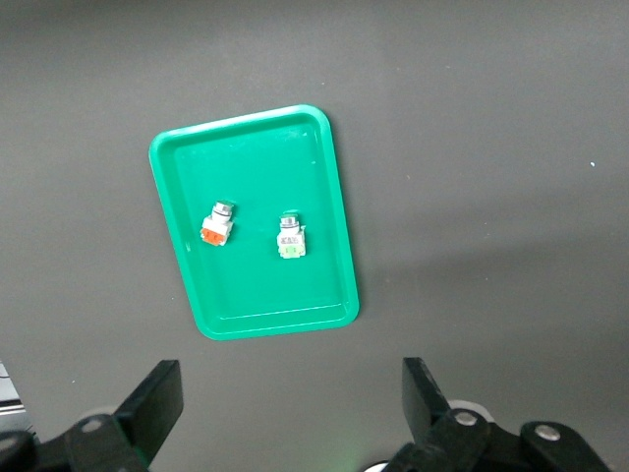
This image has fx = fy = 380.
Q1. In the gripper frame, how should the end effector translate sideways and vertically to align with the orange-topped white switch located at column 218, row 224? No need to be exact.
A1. Shift 14 centimeters to the left and 5 centimeters up.

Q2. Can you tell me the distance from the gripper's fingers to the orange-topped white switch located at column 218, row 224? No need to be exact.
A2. 43 centimeters, roughly.

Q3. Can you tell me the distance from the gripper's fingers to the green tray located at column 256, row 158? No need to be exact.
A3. 44 centimeters, roughly.

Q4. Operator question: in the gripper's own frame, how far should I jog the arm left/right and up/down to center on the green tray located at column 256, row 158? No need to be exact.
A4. To center the green tray located at column 256, row 158 on the tool axis, the gripper moves 8 centimeters to the left and 15 centimeters up.

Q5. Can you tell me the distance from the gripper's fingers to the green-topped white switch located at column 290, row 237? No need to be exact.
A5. 40 centimeters, roughly.

